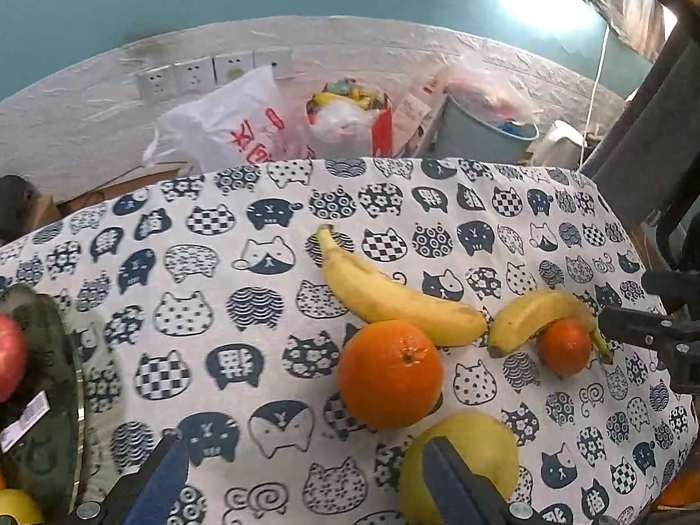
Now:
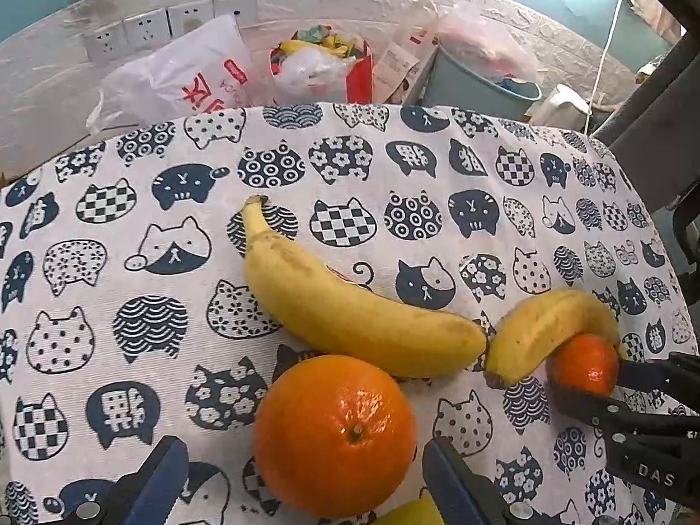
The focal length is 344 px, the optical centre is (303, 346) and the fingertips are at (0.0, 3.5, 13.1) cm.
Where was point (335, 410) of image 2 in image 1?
[395, 346]
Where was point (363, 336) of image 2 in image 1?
[405, 313]
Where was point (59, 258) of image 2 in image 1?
[179, 256]
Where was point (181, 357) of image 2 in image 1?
[278, 329]
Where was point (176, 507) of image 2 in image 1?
[273, 435]
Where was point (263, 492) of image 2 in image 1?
[338, 423]
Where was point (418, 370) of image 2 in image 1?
[441, 340]
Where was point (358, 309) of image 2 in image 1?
[401, 296]
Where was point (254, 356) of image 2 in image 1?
[329, 330]
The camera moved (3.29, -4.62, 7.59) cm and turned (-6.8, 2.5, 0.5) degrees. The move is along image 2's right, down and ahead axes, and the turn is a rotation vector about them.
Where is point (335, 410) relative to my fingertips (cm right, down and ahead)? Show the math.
Same point in image 1: (395, 346)
Lens distortion: small
With the camera's turn undone = (395, 346) rotated by (6.8, -2.5, -0.5) degrees = (379, 304)
Parallax in y = 304 − 410 = -106 px
Pixels from centre = 304 − 346 = -42 px
Depth = (focal length × move down − pixels from centre × move ahead) ÷ parallax = (344 × (-4.62) − (-42) × 7.59) ÷ (-106) = (-1589.28 − (-318.78)) ÷ (-106) = -1270.5 ÷ (-106) = 12.0 cm
Right of the camera = (x − centre x) × depth ÷ focal length = (335 − 303) × 12.0 ÷ 344 = 1.1 cm
Down from the camera = (y − centre y) × depth ÷ focal length = (410 − 346) × 12.0 ÷ 344 = 2.2 cm
From the fingertips = (right, down, depth) − fingertips = (1.1, 2.2, 12.0) − (0.0, 3.5, 13.1) = (1.1, -1.3, -1.1) cm
Between the fingers? maybe
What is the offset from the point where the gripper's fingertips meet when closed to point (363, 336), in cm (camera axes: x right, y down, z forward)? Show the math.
Same point in image 1: (405, 313)
Lens distortion: small
With the camera's turn undone = (405, 313) rotated by (6.8, -2.5, -0.5) degrees = (390, 271)
Parallax in y = 271 − 336 = -65 px
Pixels from centre = 271 − 346 = -75 px
Depth = (focal length × move down − pixels from centre × move ahead) ÷ parallax = (344 × (-4.62) − (-75) × 7.59) ÷ (-65) = (-1589.28 − (-569.25)) ÷ (-65) = -1020.03 ÷ (-65) = 15.7 cm
Right of the camera = (x − centre x) × depth ÷ focal length = (363 − 303) × 15.7 ÷ 344 = 2.7 cm
Down from the camera = (y − centre y) × depth ÷ focal length = (336 − 346) × 15.7 ÷ 344 = -0.5 cm
From the fingertips = (right, down, depth) − fingertips = (2.7, -0.5, 15.7) − (0.0, 3.5, 13.1) = (2.7, -4.0, 2.6) cm
Between the fingers? no
